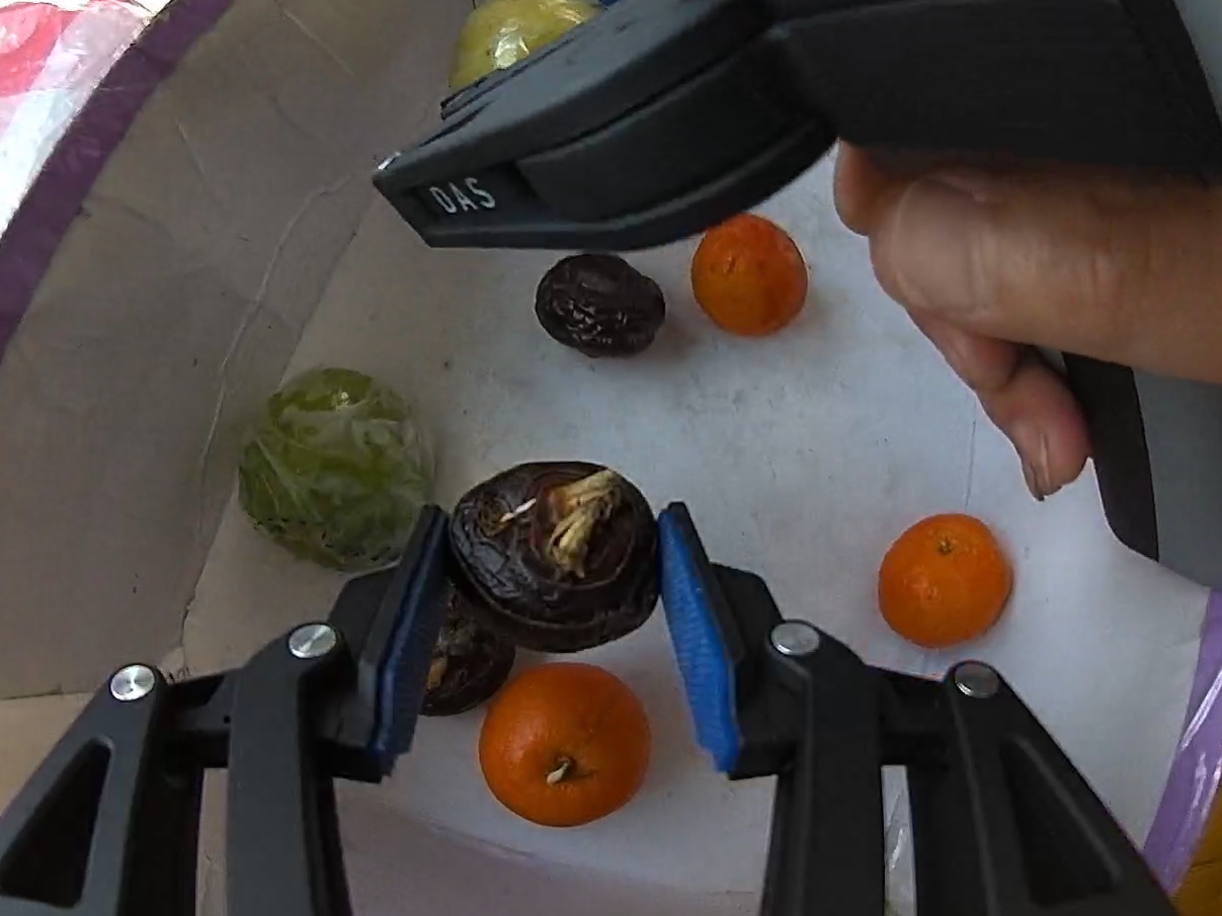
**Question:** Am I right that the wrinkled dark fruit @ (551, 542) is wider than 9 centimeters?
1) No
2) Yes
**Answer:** 1

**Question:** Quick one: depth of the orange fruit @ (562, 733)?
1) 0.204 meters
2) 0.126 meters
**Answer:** 2

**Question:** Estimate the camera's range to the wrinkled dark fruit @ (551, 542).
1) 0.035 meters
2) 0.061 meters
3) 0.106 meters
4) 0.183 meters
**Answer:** 3

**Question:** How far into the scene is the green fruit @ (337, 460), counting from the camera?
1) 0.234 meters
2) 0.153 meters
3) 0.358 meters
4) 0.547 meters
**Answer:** 2

